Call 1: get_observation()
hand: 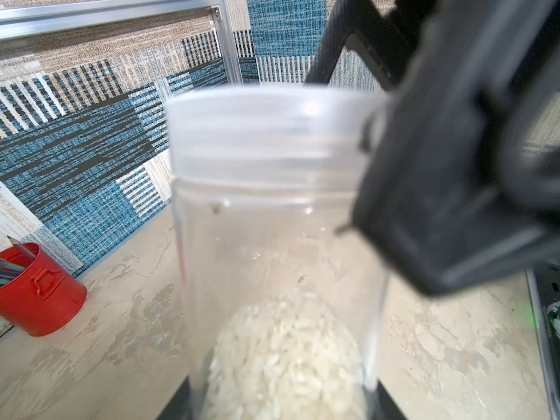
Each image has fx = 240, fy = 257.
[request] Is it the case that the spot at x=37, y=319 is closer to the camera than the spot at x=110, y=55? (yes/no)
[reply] Yes
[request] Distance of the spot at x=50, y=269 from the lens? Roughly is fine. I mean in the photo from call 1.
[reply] Its depth is about 386 millimeters.
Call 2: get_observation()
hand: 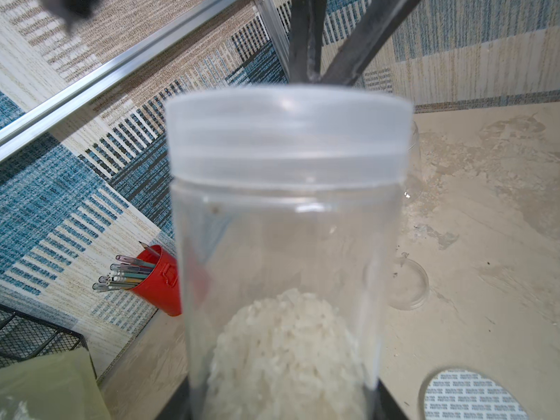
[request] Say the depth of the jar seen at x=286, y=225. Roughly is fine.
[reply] Roughly 58 millimeters from the viewpoint.
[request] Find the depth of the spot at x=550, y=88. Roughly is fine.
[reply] It's roughly 421 millimeters from the lens.
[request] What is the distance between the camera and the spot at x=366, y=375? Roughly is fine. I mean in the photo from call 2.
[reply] It's about 66 millimeters away.
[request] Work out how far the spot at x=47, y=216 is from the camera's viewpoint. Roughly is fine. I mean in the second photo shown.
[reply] 415 millimeters.
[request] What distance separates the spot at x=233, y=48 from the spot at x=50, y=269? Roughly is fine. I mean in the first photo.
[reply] I'd say 652 millimeters.
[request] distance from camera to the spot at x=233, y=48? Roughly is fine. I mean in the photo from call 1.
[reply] The spot at x=233, y=48 sits about 681 millimeters away.
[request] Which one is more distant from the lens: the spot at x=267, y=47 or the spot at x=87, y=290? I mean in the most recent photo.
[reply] It's the spot at x=267, y=47.
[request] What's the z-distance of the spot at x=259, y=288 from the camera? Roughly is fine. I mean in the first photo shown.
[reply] Close to 62 millimeters.
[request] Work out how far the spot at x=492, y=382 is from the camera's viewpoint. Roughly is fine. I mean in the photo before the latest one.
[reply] 278 millimeters from the camera.
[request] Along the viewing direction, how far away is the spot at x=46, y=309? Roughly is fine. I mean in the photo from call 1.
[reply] Around 380 millimeters.
